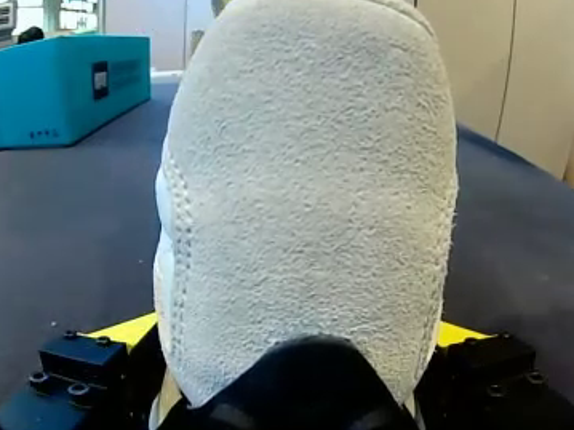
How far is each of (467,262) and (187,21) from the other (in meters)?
2.421

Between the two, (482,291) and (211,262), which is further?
(482,291)

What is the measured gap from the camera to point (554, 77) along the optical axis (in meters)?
1.892

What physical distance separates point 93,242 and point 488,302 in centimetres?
23.7

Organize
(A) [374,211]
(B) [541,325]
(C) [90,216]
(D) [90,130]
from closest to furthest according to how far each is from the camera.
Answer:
1. (A) [374,211]
2. (B) [541,325]
3. (C) [90,216]
4. (D) [90,130]

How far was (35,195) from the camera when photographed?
0.237 meters

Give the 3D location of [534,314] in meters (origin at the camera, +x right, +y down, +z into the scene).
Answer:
(0.136, 0.058, 0.145)

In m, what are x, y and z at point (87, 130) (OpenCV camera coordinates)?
(-0.278, -0.113, 0.399)

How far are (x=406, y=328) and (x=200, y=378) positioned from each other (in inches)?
1.68

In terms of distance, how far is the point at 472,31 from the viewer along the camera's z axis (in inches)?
71.93

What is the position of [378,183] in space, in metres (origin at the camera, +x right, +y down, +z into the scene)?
(0.016, -0.006, 0.058)

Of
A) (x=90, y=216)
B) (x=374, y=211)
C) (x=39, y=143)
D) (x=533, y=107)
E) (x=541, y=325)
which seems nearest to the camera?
(x=374, y=211)

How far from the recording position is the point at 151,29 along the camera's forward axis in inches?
79.96

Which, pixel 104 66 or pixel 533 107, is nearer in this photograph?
pixel 104 66

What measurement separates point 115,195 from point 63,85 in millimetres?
210

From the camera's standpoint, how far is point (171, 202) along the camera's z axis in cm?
6.2

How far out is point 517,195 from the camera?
0.294 meters

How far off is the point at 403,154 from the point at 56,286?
7.03 inches

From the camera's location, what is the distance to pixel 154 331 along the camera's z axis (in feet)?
0.291

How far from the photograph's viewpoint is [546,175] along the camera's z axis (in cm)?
36.4

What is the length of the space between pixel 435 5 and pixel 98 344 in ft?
7.991

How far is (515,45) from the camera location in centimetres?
183.0

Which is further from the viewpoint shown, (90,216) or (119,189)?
(119,189)
